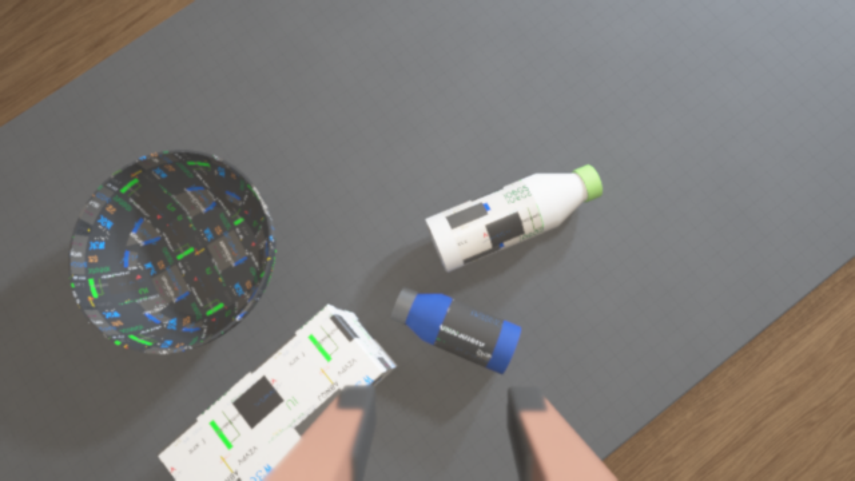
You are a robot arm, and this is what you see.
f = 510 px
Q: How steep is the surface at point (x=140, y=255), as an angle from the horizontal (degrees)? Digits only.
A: 48
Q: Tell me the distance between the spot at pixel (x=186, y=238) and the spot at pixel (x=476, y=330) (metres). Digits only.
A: 0.28
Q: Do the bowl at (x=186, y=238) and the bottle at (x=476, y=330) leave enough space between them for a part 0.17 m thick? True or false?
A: false
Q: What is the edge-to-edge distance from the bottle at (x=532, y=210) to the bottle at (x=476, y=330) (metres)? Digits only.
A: 0.02
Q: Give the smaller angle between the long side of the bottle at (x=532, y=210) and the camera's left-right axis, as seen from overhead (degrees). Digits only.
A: 22
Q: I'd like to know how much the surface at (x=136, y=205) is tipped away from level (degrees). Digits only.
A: 59
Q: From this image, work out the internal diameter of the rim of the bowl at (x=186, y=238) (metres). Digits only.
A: 0.16
